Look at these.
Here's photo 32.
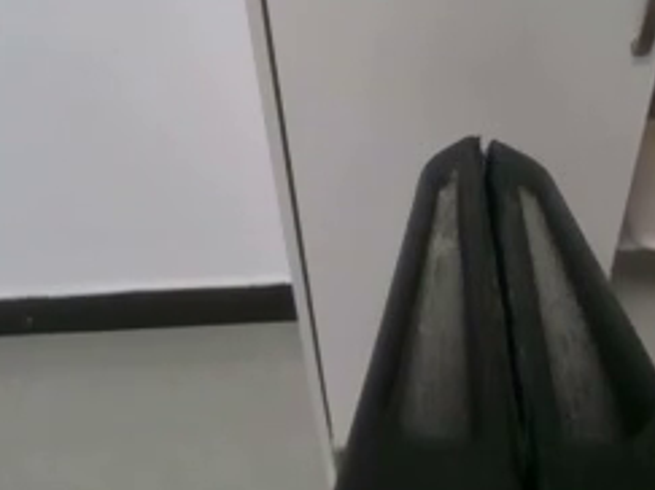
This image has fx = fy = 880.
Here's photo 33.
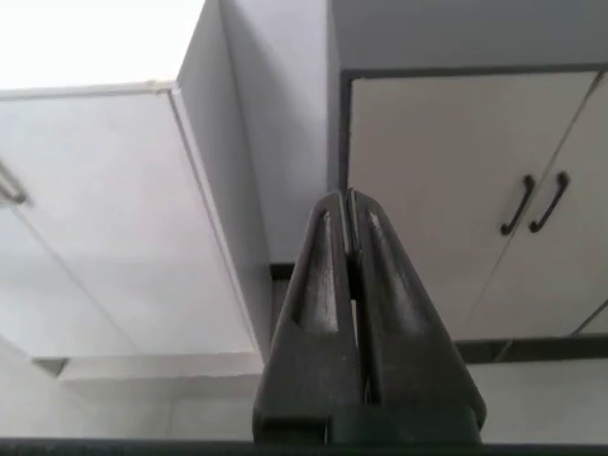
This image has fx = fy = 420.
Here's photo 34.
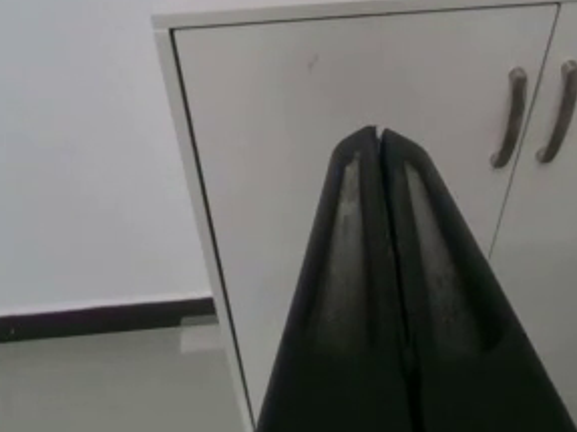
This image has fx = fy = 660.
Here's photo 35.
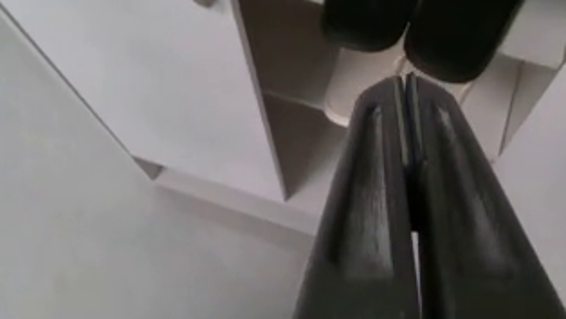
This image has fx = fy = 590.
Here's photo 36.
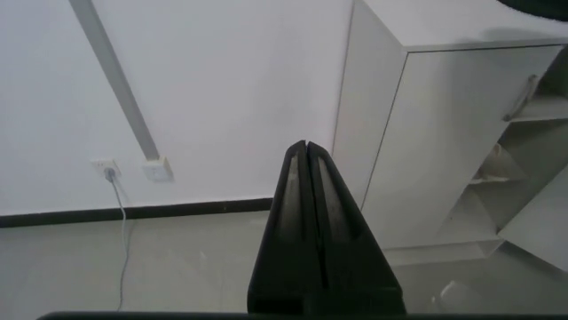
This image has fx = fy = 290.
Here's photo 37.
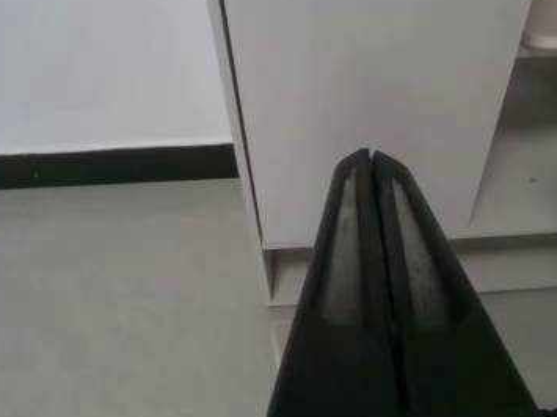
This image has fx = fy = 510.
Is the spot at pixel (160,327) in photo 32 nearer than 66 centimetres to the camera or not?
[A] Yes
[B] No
B
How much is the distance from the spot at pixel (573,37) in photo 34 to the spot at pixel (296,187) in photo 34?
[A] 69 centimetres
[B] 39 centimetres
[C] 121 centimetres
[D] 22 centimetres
D
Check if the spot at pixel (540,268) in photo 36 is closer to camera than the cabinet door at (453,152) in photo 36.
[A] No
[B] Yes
A
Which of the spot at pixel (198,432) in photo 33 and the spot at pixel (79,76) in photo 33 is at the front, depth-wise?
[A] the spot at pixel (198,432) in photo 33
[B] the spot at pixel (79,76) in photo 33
B
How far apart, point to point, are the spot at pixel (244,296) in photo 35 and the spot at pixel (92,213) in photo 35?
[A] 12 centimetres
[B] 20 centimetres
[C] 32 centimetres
C
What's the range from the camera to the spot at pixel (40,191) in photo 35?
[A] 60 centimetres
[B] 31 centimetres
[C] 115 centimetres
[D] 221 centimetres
C
